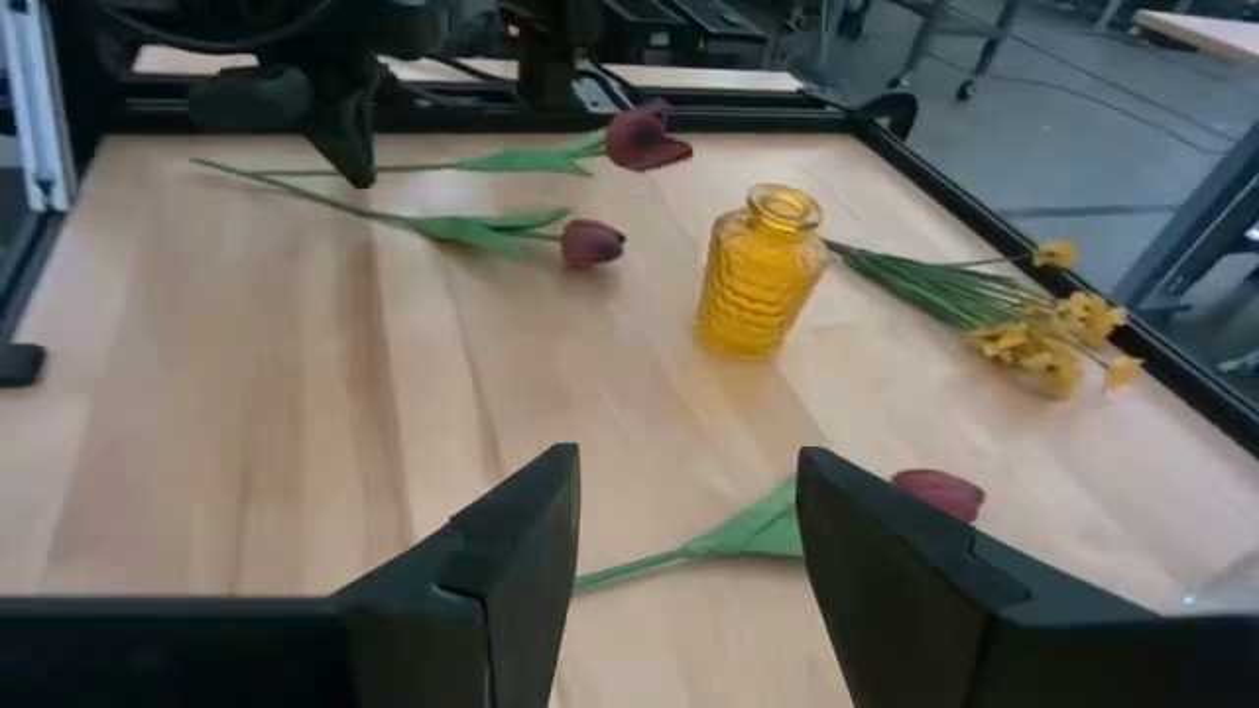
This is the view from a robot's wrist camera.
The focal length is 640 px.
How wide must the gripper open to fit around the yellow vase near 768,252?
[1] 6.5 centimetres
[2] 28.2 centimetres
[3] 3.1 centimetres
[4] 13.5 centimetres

1

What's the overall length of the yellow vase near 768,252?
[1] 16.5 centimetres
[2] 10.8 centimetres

2

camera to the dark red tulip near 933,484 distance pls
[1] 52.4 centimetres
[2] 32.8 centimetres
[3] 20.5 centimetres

2

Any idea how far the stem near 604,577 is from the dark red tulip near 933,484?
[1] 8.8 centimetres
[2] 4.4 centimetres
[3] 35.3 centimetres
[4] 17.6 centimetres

4

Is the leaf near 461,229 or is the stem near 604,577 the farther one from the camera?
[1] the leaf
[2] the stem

1

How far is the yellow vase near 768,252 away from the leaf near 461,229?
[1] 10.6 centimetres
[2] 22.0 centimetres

2

